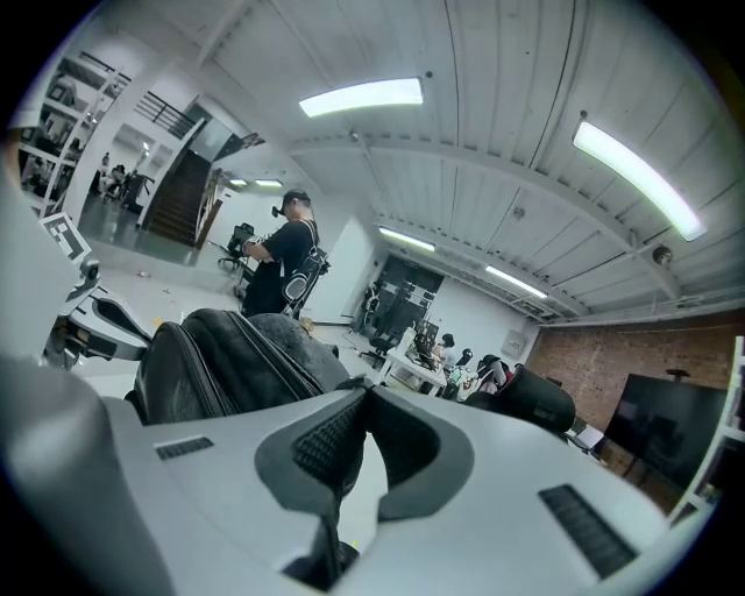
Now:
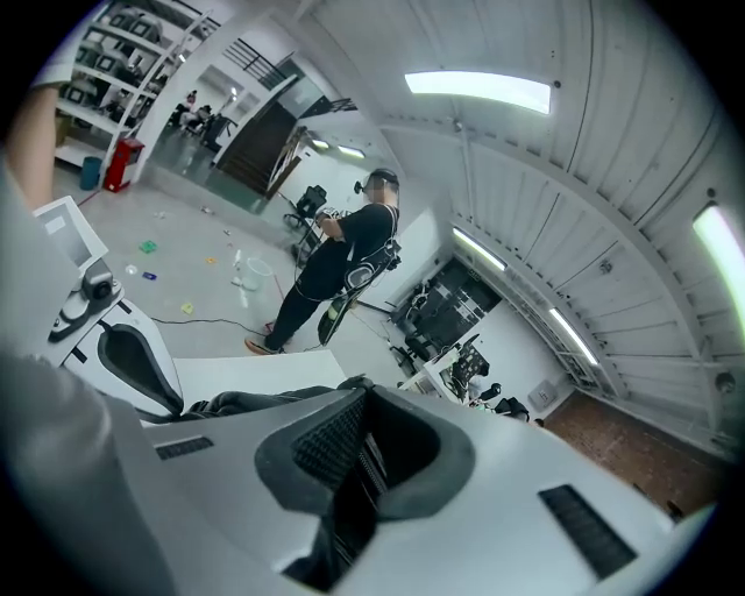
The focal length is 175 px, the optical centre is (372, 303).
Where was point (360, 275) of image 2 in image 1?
[296, 286]
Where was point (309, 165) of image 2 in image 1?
[231, 206]
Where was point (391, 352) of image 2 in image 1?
[361, 358]
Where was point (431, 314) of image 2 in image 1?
[384, 310]
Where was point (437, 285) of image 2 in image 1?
[383, 285]
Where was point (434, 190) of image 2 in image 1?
[353, 199]
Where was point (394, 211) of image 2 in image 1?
[310, 223]
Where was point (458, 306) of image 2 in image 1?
[408, 297]
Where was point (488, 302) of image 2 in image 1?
[433, 283]
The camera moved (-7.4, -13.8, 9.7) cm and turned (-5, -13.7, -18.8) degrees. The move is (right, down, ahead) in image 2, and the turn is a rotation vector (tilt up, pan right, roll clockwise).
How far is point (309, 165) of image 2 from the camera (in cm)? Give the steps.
In image 1: (231, 206)
Lens distortion: too large to triangulate
Depth: about 435.3 cm
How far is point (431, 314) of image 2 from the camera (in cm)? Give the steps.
In image 1: (384, 310)
Lens distortion: small
Without the rotation = (384, 310) rotated by (5, 13.7, 18.8) degrees = (426, 306)
Parallax in y = 306 - 314 = -8 px, too small to triangulate
Depth: about 432.5 cm
